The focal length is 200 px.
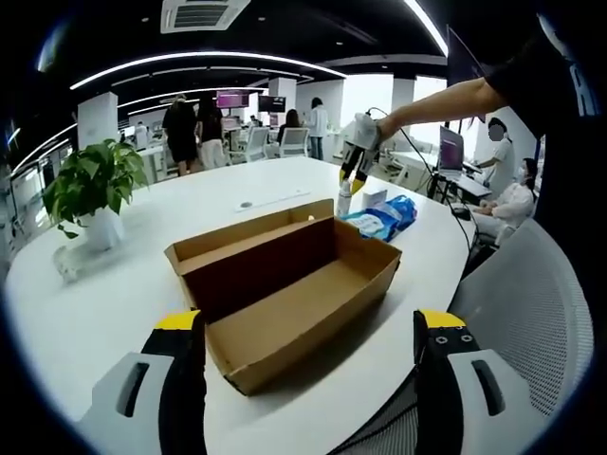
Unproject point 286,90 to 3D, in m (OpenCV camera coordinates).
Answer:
(-0.809, -4.611, 5.690)

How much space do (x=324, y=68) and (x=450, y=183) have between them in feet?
18.643

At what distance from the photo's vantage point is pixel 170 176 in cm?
245.7

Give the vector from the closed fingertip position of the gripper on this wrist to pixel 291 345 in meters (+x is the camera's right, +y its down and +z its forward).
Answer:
(-0.015, 0.063, 0.040)

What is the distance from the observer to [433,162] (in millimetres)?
2057

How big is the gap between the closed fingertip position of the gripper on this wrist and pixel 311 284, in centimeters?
22.7

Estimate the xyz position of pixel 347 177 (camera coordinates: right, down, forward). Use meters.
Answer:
(0.095, -0.123, 0.500)

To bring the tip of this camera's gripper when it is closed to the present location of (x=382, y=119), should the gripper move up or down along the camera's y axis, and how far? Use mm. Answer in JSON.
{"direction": "up", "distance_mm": 298}

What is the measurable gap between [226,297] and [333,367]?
0.186 meters

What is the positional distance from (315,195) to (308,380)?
604 millimetres

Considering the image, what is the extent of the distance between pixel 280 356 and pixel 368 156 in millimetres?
429

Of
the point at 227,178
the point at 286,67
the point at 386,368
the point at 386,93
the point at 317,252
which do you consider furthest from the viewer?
the point at 286,67

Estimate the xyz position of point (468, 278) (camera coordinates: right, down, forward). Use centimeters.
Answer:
(35.3, 11.8, 33.4)

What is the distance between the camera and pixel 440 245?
47.2cm

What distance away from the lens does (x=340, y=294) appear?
12.89 inches

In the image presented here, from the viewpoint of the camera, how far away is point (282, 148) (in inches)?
116.80

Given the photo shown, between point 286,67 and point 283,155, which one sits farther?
point 286,67

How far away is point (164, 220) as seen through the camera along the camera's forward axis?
504mm

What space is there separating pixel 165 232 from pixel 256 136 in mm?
2408

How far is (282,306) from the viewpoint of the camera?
298 mm

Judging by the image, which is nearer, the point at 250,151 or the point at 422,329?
the point at 422,329

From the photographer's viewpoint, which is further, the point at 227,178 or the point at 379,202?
the point at 227,178

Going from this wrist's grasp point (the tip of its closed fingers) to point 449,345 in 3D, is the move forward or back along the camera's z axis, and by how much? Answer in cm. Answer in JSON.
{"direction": "back", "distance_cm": 6.3}

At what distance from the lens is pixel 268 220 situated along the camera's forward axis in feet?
1.538

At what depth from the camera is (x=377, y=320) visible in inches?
11.07

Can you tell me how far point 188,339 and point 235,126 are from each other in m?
3.752

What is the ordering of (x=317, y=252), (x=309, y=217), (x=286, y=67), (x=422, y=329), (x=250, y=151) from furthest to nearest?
(x=286, y=67) > (x=250, y=151) > (x=309, y=217) > (x=317, y=252) > (x=422, y=329)
